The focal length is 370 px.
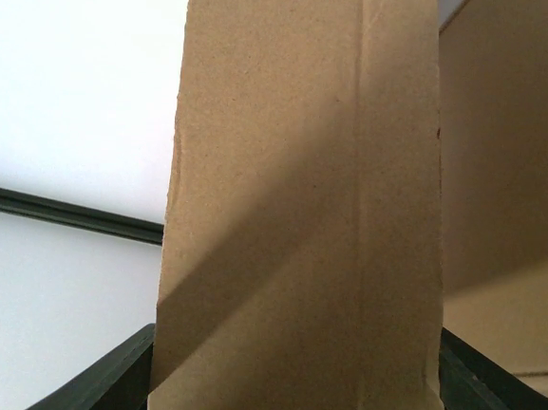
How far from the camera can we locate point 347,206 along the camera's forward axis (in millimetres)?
78

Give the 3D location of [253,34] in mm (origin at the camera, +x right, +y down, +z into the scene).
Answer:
(-5, -39, 85)

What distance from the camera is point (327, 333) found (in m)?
0.074

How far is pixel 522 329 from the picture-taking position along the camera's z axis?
0.161 m

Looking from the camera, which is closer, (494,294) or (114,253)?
(494,294)

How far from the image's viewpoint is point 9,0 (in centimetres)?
31.6

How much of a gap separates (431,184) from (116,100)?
406 millimetres

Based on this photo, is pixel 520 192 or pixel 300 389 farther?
pixel 520 192

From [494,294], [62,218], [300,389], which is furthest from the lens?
[62,218]

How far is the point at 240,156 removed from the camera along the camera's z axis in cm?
8.1

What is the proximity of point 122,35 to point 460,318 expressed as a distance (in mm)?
350

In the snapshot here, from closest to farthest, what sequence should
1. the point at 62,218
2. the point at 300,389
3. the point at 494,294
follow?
the point at 300,389, the point at 494,294, the point at 62,218

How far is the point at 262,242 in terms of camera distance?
0.256ft

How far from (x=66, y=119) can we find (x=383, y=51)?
457mm

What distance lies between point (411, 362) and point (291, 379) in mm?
24

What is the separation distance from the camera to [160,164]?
51.0 cm

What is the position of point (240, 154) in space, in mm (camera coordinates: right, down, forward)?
(-7, -11, 81)

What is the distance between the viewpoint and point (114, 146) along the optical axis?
0.483m

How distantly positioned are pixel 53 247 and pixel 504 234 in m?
0.632

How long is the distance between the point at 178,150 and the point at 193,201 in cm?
1.2

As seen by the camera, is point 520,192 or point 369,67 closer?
point 369,67

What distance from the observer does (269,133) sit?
0.267 ft

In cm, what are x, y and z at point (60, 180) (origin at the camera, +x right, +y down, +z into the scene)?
(-32.3, -3.7, 56.9)
